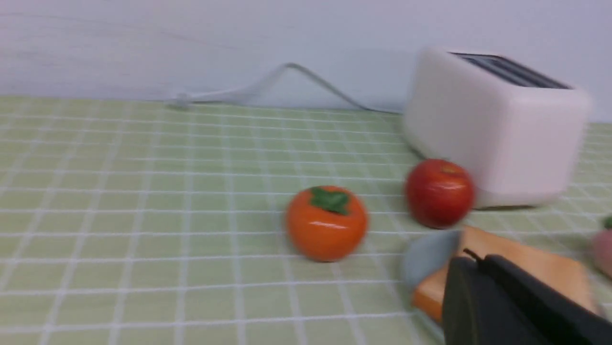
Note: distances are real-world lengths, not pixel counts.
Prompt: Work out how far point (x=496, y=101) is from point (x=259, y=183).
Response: 28.9cm

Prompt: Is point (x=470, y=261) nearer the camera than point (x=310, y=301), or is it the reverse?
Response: Point (x=470, y=261)

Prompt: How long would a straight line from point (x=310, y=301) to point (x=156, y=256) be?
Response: 14.6cm

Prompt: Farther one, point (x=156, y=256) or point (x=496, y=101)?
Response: Point (x=496, y=101)

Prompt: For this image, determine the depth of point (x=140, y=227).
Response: 42.8cm

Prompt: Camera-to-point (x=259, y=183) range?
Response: 53.1cm

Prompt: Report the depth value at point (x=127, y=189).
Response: 47.8cm

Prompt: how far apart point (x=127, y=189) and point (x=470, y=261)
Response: 44.0cm

